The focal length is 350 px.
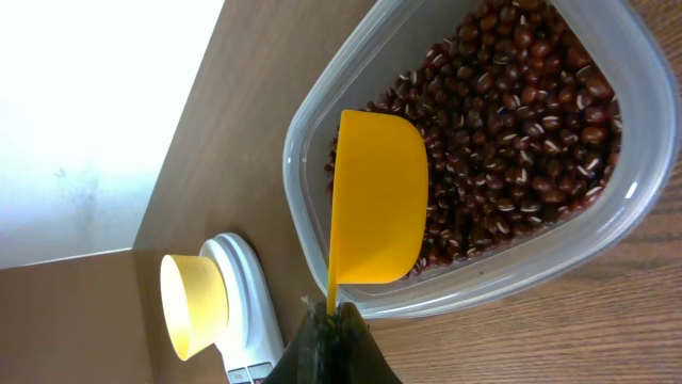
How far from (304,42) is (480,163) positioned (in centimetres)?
22.6

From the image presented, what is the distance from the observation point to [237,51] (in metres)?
0.419

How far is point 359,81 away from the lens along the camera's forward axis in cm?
17.2

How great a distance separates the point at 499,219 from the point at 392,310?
0.191ft

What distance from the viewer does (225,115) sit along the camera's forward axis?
46.1 centimetres

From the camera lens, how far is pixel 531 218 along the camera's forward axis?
0.131m

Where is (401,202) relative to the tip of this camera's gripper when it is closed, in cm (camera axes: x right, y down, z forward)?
(1.9, -3.2, 0.7)

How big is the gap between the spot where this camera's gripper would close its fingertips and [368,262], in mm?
18

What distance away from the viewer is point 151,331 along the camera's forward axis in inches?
37.52

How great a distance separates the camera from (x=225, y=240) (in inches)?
16.19

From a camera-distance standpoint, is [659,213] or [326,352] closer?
[326,352]

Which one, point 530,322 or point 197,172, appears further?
point 197,172

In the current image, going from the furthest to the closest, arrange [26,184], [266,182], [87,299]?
[87,299], [26,184], [266,182]

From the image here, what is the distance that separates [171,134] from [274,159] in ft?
1.277

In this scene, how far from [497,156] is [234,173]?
36.6 cm

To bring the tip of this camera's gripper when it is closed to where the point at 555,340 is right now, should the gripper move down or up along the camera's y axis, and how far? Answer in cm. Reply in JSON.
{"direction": "down", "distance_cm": 3.8}

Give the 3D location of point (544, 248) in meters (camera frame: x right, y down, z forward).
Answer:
(0.060, 0.016, 0.100)

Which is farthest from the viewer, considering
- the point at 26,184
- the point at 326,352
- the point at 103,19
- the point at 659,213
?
the point at 26,184

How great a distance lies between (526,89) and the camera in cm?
13.3

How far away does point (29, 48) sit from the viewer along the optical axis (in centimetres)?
41.4

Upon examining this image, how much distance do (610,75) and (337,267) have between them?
8.6cm

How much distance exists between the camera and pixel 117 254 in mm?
1101

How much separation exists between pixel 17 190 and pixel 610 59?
2.938 ft

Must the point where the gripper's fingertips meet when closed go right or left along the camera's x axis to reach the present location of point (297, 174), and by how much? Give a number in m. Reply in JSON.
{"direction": "left", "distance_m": 0.023}

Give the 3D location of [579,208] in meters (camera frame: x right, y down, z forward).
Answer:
(0.086, 0.006, 0.123)

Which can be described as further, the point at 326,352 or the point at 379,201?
the point at 379,201

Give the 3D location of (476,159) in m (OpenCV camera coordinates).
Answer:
(0.059, -0.013, 0.146)
